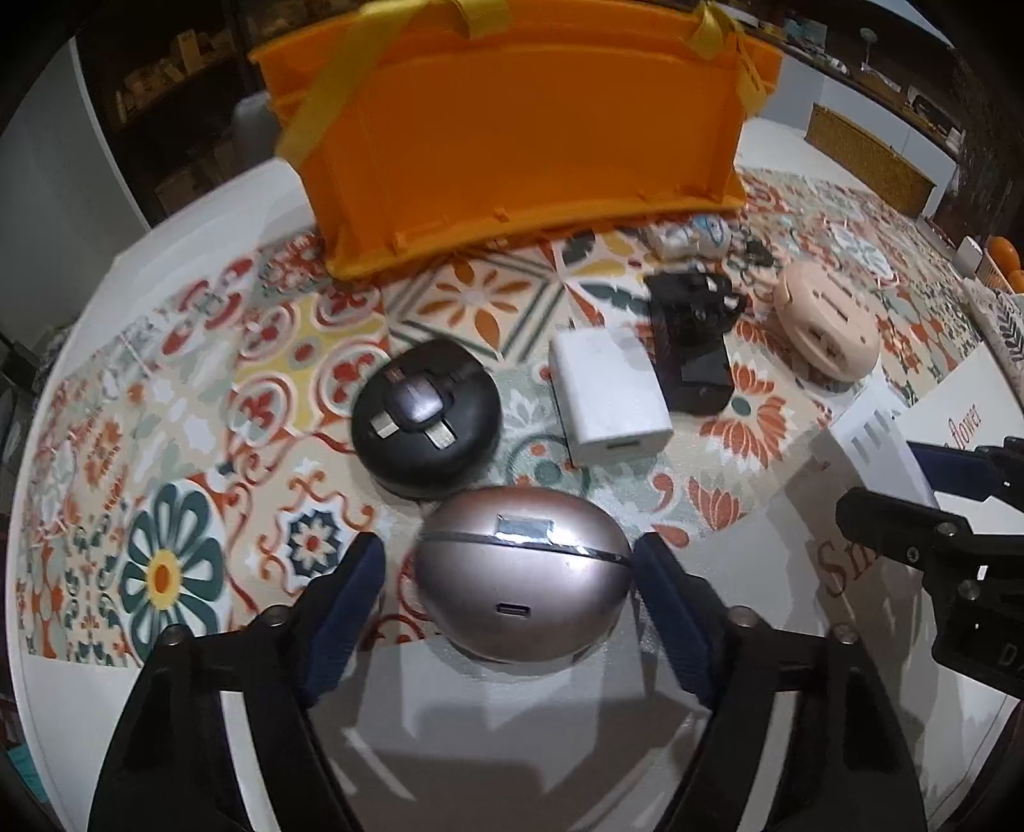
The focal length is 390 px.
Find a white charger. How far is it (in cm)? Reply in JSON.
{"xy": [608, 393], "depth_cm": 12.8}
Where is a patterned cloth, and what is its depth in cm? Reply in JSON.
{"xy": [192, 384], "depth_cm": 17.6}
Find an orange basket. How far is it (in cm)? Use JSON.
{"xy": [512, 128], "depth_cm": 14.7}
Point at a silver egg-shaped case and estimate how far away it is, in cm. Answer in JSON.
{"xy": [521, 573], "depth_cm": 9.5}
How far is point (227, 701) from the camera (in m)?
0.10
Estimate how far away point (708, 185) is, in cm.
20.6
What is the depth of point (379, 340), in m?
0.18
